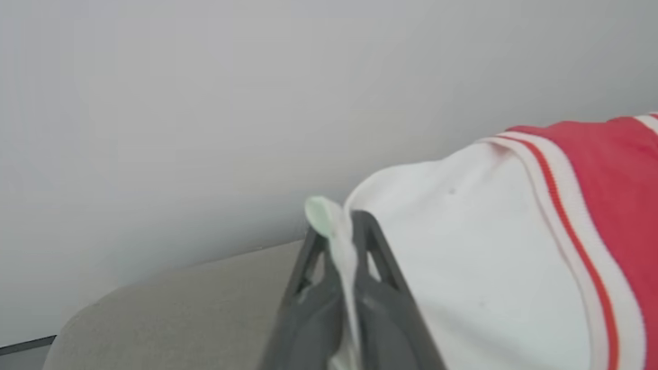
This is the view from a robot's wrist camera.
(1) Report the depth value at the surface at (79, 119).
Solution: 49.5 centimetres.
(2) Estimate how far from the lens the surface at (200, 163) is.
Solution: 57.6 centimetres.
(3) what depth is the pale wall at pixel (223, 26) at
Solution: 42.6 centimetres.
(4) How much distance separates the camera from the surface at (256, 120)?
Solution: 53.0 centimetres.
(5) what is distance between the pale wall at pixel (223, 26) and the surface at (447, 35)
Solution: 23.5 centimetres.
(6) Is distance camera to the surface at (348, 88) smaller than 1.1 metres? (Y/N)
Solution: Y.
